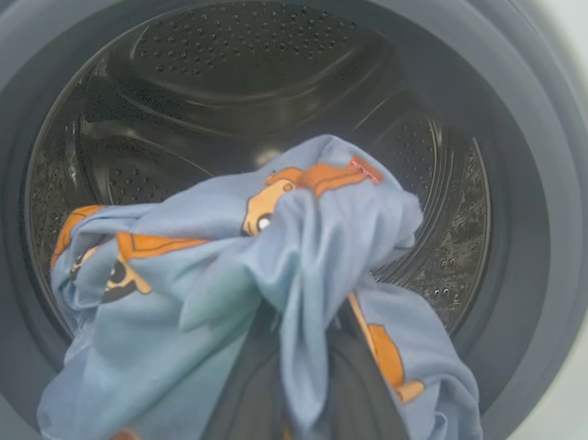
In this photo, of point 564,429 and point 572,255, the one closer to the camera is point 572,255.
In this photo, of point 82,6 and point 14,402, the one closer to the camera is point 82,6.
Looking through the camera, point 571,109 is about 156 millimetres away.
